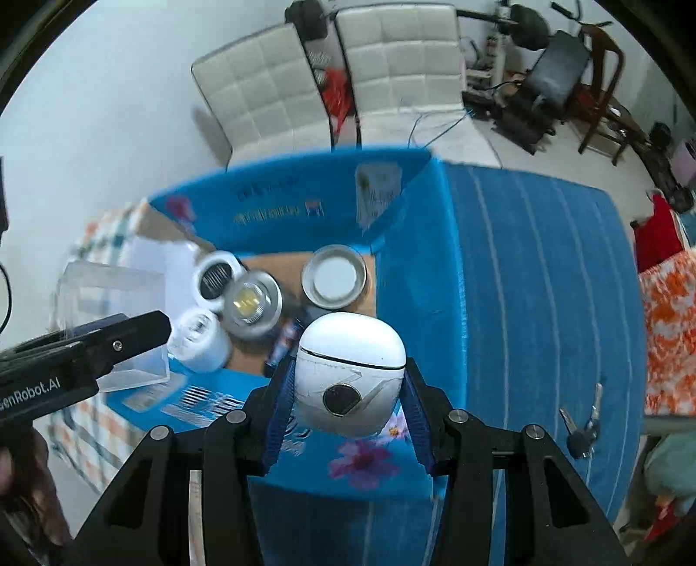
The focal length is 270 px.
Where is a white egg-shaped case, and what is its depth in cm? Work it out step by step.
Position in the image: (350, 370)
Edges: (296, 362), (400, 386)
Apparent size = sqrt((400 - 296)**2 + (386 - 362)**2) = 107 px
Actual size ~ 4.3 cm
Depth = focal length * actual size / apparent size = 270 * 4.3 / 107 = 10.9 cm
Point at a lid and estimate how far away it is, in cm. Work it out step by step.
Position in the image: (334, 279)
Edges: (303, 291), (364, 263)
Apparent size = sqrt((364 - 303)**2 + (291 - 263)**2) = 67 px
Actual size ~ 6.5 cm
Depth = focal length * actual size / apparent size = 270 * 6.5 / 67 = 26.2 cm
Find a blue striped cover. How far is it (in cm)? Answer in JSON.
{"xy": [544, 270], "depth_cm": 24.7}
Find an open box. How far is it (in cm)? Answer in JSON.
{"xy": [405, 270], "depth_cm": 22.5}
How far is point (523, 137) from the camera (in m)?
1.070
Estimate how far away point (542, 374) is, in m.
0.218
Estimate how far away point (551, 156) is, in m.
1.081
